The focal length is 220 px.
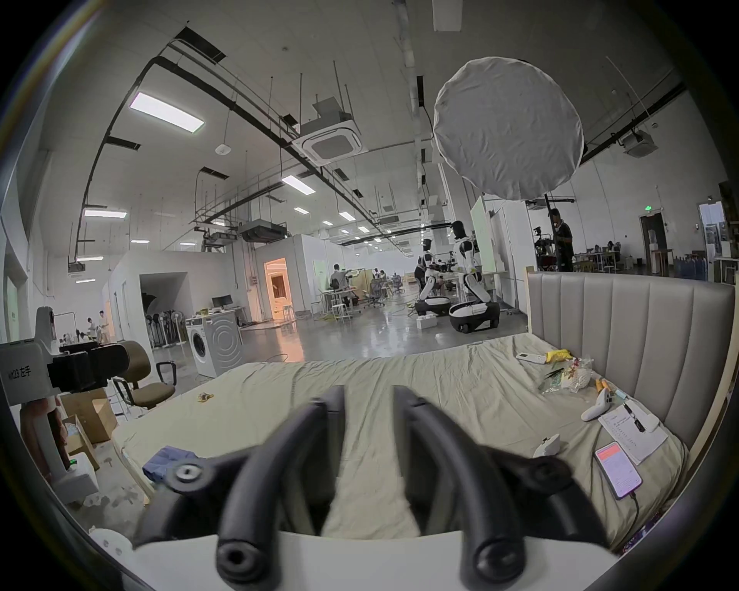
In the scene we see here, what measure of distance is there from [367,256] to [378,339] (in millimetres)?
5027

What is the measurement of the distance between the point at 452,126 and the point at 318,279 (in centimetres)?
732.7

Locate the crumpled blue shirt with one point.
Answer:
(168,459)

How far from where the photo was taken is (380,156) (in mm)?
6507

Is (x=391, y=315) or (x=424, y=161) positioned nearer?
(x=391, y=315)

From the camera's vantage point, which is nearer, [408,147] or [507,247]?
[507,247]

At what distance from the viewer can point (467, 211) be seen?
5.460 metres

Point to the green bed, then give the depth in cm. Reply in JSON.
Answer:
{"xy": [439, 380], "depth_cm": 82.4}

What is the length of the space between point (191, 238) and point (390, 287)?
7.691 m

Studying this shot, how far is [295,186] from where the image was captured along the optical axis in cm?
451.8

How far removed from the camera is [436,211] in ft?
24.112

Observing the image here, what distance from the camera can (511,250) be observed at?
301.6 centimetres

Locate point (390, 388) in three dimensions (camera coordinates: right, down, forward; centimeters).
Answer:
(8.4, 38.2, 84.2)

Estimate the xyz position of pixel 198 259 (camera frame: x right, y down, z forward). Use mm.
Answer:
(-5984, -1263, 6049)

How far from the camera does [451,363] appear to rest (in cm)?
95.6

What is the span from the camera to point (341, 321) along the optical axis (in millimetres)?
5666

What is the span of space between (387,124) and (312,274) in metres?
5.503

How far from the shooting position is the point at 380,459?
456 millimetres

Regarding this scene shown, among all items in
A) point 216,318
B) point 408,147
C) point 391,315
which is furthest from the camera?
point 408,147
